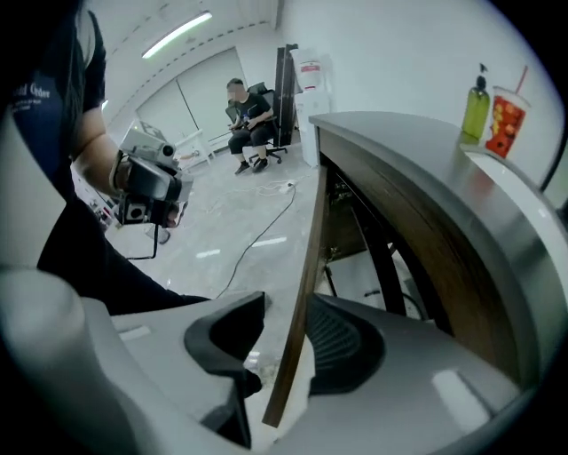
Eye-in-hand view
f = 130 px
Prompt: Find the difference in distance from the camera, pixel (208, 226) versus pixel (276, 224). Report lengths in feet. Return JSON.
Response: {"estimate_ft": 0.6}

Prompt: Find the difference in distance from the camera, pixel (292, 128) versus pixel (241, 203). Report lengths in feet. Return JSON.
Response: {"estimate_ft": 2.4}

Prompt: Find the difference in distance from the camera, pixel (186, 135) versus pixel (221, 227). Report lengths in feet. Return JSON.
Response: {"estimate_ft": 5.6}

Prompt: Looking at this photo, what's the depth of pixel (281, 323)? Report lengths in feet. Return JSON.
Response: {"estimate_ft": 2.1}

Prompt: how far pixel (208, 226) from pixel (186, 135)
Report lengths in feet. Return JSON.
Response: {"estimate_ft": 12.3}

